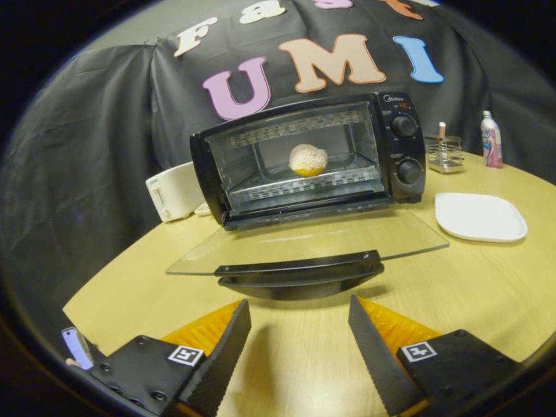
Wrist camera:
Operator: Find the black toaster oven. Give the pixel, then the depth in centimetres.
Robot: x=398, y=145, 23.5 centimeters
Operator: Quick one: the point at x=234, y=153 or the point at x=315, y=298, which is farther out from the camera? Reply in plain English.
Robot: Out of the point at x=315, y=298 and the point at x=234, y=153, the one further from the camera is the point at x=234, y=153.
Operator: At which pixel can you see a white appliance, and how far away, in centimetres?
Robot: x=171, y=191, 53.2 centimeters
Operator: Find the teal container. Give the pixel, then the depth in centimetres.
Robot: I'd need a view that shows the teal container, and this one doesn't.
Operator: Can the camera see the black door handle right now?
Robot: Yep.
Operator: What's the depth of the point at x=220, y=193 in this frame? Reply in plain English.
Robot: From where the picture was taken, the point at x=220, y=193 is about 32.8 centimeters away.
